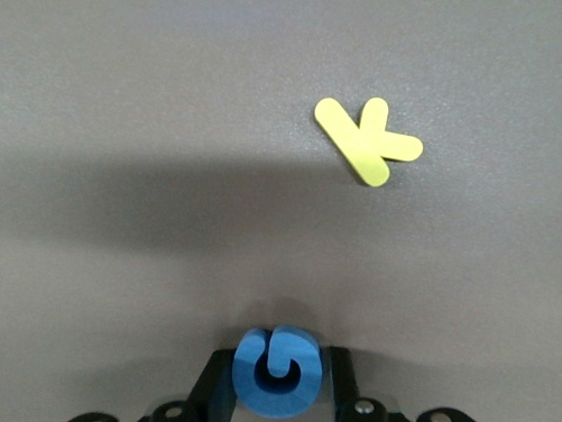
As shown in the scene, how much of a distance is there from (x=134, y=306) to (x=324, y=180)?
0.259 feet

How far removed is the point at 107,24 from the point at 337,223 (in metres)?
0.100

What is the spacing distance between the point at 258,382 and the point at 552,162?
123 millimetres

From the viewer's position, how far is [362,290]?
0.148 metres

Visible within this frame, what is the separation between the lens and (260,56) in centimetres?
14.2

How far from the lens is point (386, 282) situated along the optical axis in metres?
0.147

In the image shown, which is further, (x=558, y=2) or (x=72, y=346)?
(x=72, y=346)

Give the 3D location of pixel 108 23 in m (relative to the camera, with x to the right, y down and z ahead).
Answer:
(-0.056, -0.061, 0.144)

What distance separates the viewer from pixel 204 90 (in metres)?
0.145

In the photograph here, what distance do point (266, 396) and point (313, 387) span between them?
0.016 metres

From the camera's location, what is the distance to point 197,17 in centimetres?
14.2

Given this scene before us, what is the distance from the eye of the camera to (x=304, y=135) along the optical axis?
14.4 cm

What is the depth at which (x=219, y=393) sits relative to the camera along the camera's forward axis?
13.6cm

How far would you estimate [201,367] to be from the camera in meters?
0.154

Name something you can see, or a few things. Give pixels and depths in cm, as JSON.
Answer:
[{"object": "round blue letter", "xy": [276, 377], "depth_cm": 14.9}]

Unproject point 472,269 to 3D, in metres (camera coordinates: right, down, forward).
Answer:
(0.066, 0.020, 0.145)
